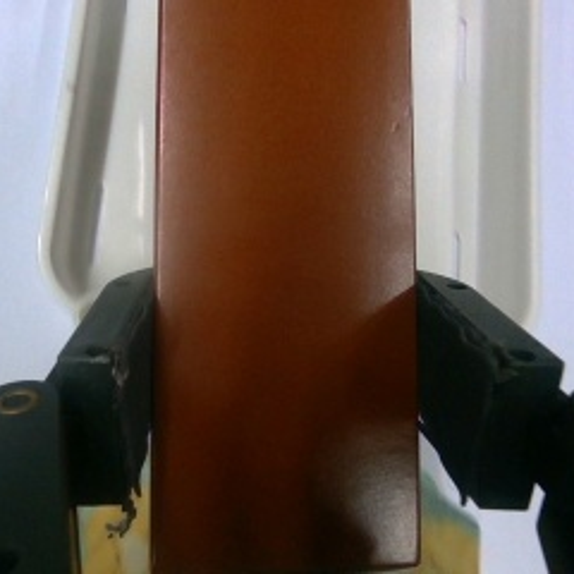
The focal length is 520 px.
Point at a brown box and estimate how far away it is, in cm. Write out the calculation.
Pixel: (283, 276)
Edge pixels: (159, 287), (412, 287)
Size in pixels = 412 - 159 = 253 px
True size ~ 4.0 cm
Depth = focal length * true size / size in pixels = 520 * 4.0 / 253 = 8.2 cm
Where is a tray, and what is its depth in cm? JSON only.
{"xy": [84, 180], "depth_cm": 22.3}
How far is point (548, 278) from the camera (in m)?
0.273
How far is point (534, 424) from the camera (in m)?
0.067
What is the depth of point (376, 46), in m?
0.083
